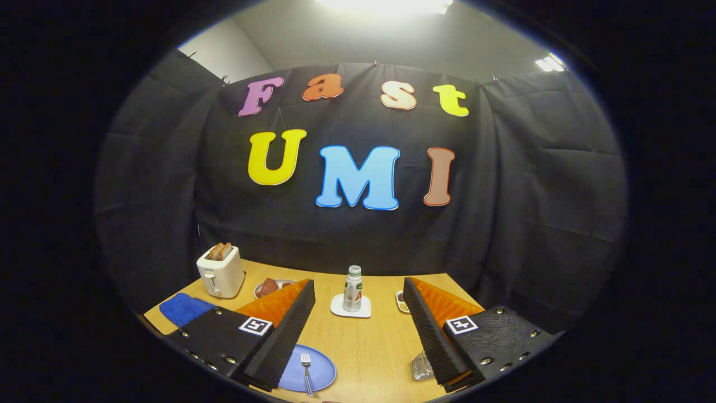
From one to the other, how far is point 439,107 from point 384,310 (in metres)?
1.03

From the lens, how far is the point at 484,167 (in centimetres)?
70.3

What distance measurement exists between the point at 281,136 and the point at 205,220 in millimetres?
701

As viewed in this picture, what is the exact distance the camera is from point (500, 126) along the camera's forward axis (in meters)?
0.63

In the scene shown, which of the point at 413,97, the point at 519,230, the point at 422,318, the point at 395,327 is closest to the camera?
the point at 422,318

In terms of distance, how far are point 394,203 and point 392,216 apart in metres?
0.07

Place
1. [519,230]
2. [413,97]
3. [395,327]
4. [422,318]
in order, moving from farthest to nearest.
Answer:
[413,97]
[519,230]
[395,327]
[422,318]

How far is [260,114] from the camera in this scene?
0.70 m

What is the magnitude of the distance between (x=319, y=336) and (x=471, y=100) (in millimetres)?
1341

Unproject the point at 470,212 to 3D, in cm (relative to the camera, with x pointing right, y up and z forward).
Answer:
(50.4, -2.2, 75.5)

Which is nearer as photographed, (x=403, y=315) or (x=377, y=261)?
(x=403, y=315)

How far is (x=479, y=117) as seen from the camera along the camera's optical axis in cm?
69.2

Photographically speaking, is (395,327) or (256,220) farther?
(256,220)

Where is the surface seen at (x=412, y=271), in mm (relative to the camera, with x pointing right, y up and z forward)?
(247, -351, 832)

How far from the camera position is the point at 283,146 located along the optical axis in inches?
28.87

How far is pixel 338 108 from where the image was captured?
0.71 m

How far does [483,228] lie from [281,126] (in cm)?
109.0

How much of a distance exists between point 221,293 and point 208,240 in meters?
0.56

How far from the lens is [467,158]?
0.74 m

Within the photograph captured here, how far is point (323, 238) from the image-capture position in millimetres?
797

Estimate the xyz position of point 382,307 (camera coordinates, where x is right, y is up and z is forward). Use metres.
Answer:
(0.072, -0.407, 0.569)

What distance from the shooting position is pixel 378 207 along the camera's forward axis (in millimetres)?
778

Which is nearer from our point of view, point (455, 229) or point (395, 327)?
point (395, 327)
